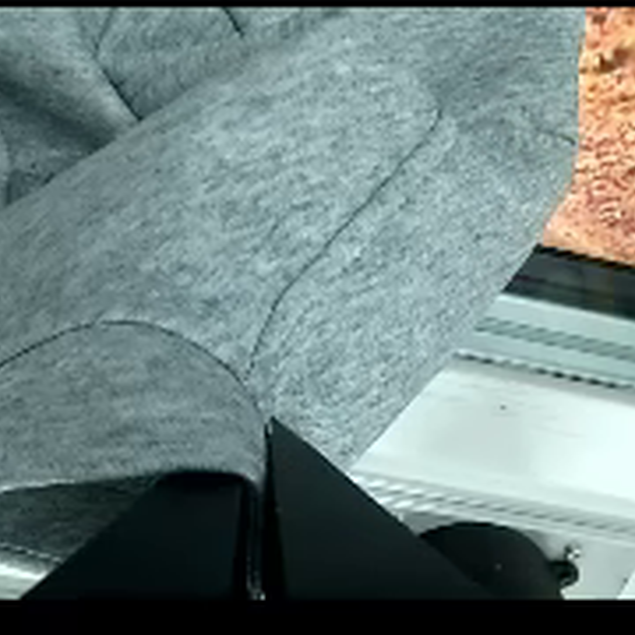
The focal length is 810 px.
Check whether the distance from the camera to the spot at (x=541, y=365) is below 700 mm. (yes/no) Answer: Yes.
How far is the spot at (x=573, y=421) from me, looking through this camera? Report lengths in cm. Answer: Around 43.8 cm.
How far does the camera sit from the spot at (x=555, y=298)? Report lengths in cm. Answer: Around 41.0 cm.
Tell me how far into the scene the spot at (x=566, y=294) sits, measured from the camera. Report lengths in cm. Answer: Around 40.9 cm.
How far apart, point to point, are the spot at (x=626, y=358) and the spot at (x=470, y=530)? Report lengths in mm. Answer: Around 122 mm.
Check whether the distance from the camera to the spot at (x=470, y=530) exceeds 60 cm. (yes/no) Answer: No.
